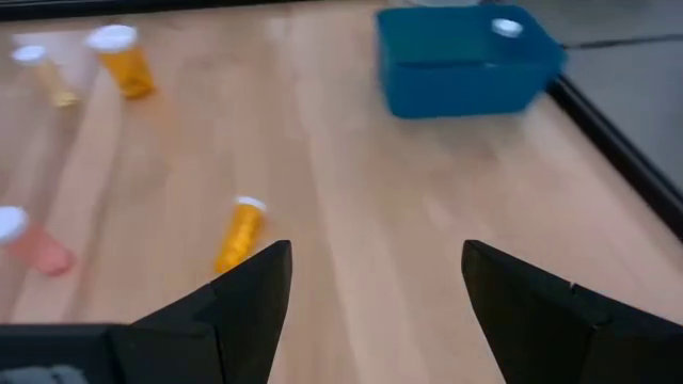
To set a sponge in the same half of the image as the cap at <112, 38>, should the robot put it in the right or left half?
[A] left
[B] right
Answer: [A]
If the small pale pink bottle at <29, 244> and the cap at <112, 38> swapped places, would the small pale pink bottle at <29, 244> end up farther from the camera than it is now?
[A] no
[B] yes
Answer: [B]
If you crop this photo a little at a time from the bottom edge, which of the cap at <112, 38> or the small pale pink bottle at <29, 244> gets cut off first?
[A] the small pale pink bottle
[B] the cap
Answer: [A]
